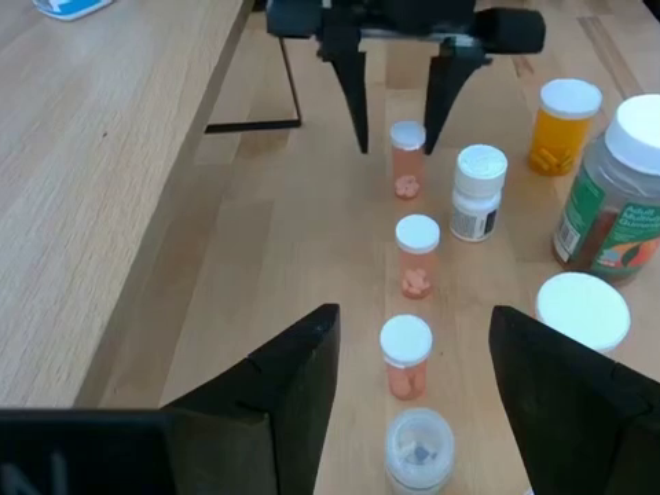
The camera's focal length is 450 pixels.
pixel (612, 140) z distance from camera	9 inches
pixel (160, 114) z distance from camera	9 inches
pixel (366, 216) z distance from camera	15 inches
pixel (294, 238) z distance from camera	15 inches
